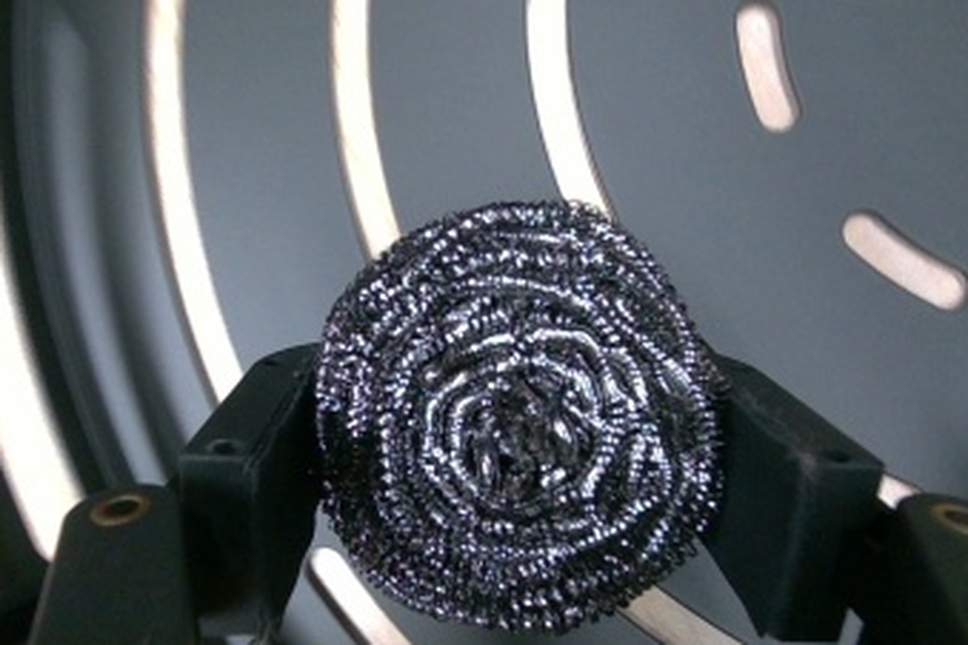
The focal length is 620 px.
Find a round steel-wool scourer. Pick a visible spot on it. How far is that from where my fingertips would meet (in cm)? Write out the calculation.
Where the fingertips would meet: pixel (484, 389), depth ≈ 11.2 cm
Round steel-wool scourer: pixel (518, 381), depth ≈ 6.7 cm
Forward = object depth - fingertip depth = 6.7 - 11.2 = -4.5 cm
Right of the fingertips ≈ 0.0 cm
Down from the fingertips ≈ -0.4 cm
Total distance = sqrt(forward^2 + right^2 + down^2) = sqrt((-4.5)^2 + 0.0^2 + (-0.4)^2) = 4.5 cm
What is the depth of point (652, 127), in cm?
12.1
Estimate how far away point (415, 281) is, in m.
0.071
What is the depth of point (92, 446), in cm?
13.3
